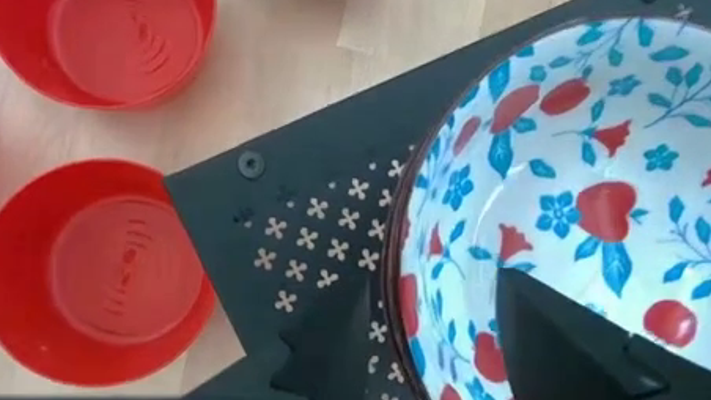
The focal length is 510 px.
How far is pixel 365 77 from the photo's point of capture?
35.1 cm

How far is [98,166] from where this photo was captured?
11.19 inches

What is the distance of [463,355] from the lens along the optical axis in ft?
0.472

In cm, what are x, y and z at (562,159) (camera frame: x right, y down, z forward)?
(6.6, -1.3, 16.1)

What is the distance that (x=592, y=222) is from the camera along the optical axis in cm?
16.5

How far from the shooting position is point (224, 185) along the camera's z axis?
0.591 feet

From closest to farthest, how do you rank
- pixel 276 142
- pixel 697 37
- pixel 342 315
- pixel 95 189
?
pixel 342 315 < pixel 697 37 < pixel 276 142 < pixel 95 189

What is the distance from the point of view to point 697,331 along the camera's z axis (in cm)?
15.1

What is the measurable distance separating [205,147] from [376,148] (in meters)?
0.178

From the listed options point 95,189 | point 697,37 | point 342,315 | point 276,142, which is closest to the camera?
point 342,315

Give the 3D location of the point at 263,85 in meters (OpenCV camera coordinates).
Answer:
(-0.060, -0.075, 0.341)

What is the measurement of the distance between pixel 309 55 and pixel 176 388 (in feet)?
0.751

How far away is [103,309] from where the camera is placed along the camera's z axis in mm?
312

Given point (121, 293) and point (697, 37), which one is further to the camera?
point (121, 293)

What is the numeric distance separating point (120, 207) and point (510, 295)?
0.282 meters

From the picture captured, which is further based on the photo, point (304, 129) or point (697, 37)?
point (304, 129)

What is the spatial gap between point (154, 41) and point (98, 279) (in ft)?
0.499

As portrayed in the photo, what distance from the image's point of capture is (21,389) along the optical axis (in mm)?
305

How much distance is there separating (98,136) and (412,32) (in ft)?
0.711

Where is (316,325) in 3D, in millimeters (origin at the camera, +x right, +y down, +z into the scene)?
(-6, 19, 76)

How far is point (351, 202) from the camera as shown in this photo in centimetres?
18.7

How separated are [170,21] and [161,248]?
144 mm

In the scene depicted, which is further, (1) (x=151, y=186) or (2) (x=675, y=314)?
(1) (x=151, y=186)
